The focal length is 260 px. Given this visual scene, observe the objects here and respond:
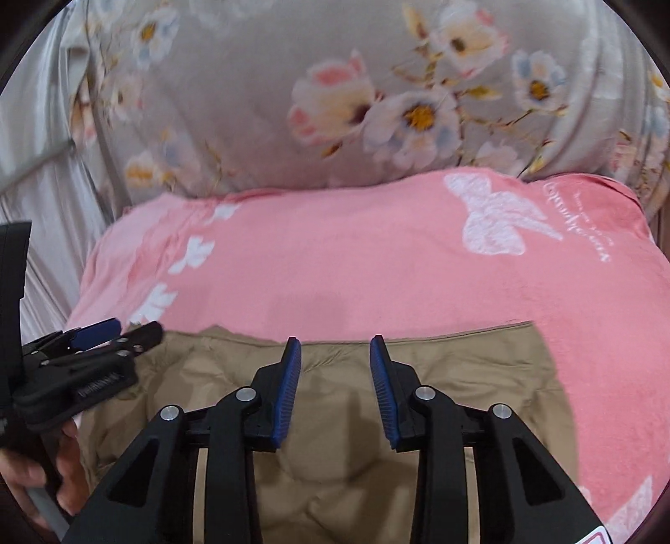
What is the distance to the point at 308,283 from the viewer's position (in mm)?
367

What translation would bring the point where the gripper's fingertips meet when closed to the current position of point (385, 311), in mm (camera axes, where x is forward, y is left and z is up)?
(176, -57, 0)

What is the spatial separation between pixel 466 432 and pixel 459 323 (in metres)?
0.224

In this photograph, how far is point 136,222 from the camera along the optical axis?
1.780 ft

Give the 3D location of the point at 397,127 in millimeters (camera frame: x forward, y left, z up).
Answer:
(451, -124, 312)

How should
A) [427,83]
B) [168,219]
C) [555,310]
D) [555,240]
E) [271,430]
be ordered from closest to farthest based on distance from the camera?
[271,430] → [555,310] → [555,240] → [427,83] → [168,219]

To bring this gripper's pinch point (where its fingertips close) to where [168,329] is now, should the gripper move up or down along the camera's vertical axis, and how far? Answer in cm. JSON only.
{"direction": "down", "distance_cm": 3.9}

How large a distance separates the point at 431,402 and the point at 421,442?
0.043 feet

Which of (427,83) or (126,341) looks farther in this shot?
(427,83)

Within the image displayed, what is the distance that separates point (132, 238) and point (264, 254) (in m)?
0.403

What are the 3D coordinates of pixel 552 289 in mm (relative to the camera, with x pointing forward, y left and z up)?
(260, -292, -11)

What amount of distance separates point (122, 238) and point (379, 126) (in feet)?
2.249

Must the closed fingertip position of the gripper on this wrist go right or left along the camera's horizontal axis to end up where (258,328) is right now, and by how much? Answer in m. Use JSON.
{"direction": "left", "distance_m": 0.102}

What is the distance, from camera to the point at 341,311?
31.8cm

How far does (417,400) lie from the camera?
0.234 ft

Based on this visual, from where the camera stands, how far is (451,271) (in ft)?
1.070

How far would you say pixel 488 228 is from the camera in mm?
378

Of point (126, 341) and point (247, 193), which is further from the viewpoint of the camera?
point (247, 193)

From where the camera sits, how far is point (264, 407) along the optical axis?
0.073m

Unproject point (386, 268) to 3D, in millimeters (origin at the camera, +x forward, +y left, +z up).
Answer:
(358, -70, 18)

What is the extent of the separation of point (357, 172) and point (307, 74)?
0.251 meters

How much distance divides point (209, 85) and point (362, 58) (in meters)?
0.315

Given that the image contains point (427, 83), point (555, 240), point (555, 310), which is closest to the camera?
point (555, 310)

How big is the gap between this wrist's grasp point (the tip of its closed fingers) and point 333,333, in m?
0.169

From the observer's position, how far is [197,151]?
0.521m

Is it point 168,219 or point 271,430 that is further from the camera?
point 168,219

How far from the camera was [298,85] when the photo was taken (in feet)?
1.241
